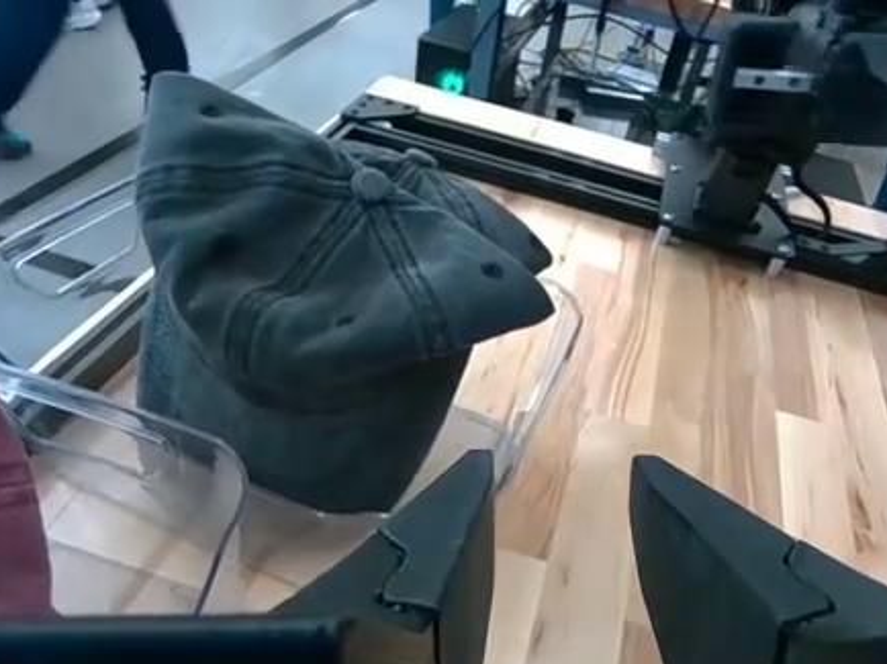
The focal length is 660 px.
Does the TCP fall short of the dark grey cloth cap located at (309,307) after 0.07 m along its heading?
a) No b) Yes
b
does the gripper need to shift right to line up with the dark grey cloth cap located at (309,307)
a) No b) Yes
a
